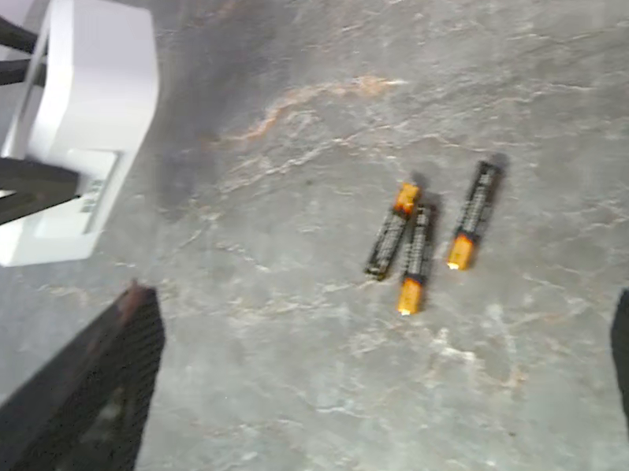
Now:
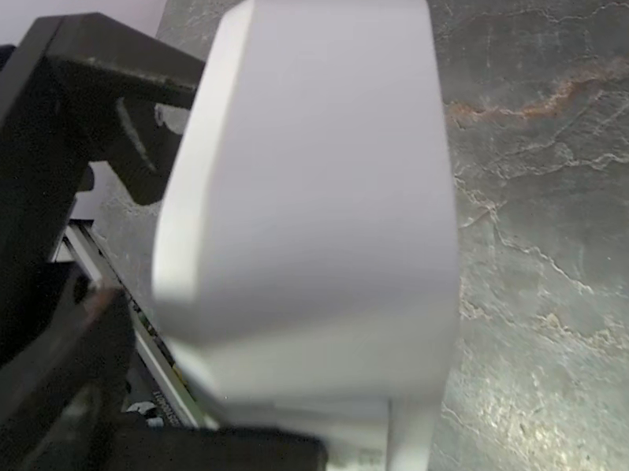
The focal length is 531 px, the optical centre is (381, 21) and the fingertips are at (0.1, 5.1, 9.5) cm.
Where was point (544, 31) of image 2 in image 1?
[267, 71]
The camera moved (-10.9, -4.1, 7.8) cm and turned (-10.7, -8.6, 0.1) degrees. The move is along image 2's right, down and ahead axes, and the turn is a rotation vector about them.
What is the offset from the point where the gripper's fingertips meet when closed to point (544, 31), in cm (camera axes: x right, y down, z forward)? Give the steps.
Match in image 1: (267, 71)
Lens distortion: small
Corrected for the turn = (267, 71) rotated by (10.7, 8.6, -0.1) degrees = (349, -29)
Shift in x = 349 − 544 = -195 px
Pixels from centre = 349 − 381 = -32 px
Depth = (focal length × move right − pixels from centre × move ahead) / shift = (531 × (-10.9) − (-32) × 7.8) / (-195) = (-5787.9 − (-249.6)) / (-195) = -5538.3 / (-195) = 28.4 cm
Right of the camera = (x − centre x) × depth / focal length = (544 − 381) × 28.4 / 531 = 8.7 cm
Down from the camera = (y − centre y) × depth / focal length = (31 − 21) × 28.4 / 531 = 0.5 cm
From the fingertips = (right, down, depth) − fingertips = (8.7, 0.5, 28.4) − (0.1, 5.1, 9.5) = (8.6, -4.6, 18.9) cm
If I closed now, would that point be between the fingertips? no
